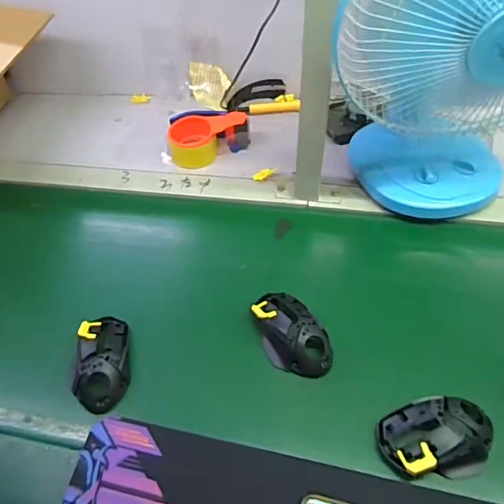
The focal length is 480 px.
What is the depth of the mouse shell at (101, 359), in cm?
58.7
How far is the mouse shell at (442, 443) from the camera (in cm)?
48.3
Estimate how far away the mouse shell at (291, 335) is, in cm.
58.3
